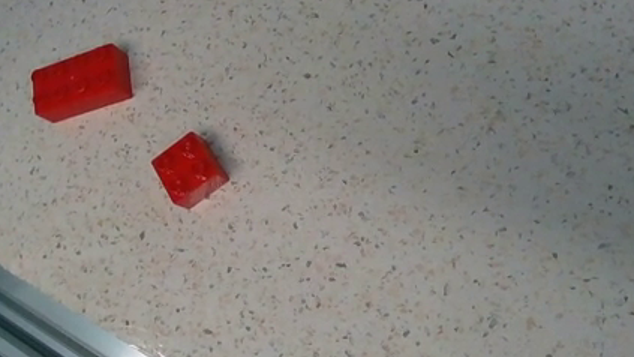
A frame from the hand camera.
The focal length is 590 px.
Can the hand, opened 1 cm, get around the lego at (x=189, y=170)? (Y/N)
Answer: N
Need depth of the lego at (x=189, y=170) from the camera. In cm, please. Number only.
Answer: 33.6
